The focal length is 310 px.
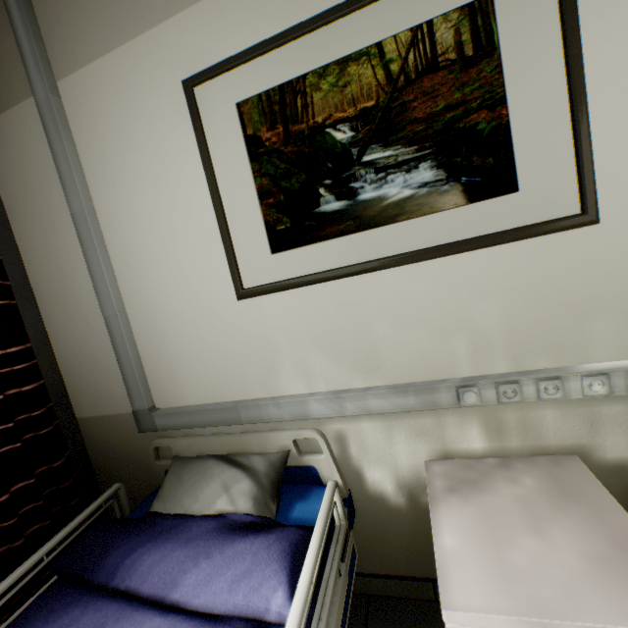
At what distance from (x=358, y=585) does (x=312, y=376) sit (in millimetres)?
1032

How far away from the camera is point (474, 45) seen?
98 cm

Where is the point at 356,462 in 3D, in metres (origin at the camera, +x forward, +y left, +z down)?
(1.38, -0.19, 0.65)

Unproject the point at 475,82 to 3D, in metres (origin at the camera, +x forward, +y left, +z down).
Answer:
(1.00, -0.51, -0.74)

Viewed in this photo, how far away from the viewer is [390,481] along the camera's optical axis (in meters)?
1.35

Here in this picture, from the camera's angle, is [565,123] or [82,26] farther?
[82,26]

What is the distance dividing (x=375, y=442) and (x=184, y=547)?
0.78m

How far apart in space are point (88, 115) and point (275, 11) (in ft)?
3.09

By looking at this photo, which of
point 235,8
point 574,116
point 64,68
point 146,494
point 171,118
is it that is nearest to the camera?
point 574,116

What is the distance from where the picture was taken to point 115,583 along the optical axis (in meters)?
1.04

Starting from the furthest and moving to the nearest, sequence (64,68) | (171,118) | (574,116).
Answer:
(64,68), (171,118), (574,116)

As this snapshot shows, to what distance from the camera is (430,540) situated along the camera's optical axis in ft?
4.44

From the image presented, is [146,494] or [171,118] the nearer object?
[171,118]

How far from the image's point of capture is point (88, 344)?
167 cm

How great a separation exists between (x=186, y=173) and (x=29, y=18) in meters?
0.97

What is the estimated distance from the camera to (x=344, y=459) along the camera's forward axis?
4.56 ft

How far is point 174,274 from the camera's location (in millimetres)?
1449

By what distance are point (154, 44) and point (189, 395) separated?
1524 mm

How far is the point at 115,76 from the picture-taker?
1344mm

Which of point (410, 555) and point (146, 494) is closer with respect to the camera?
point (410, 555)

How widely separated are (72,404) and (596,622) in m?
2.28

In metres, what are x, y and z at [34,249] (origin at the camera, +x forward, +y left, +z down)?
(1.65, 1.47, -0.34)

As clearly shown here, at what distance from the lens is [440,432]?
1.25 m
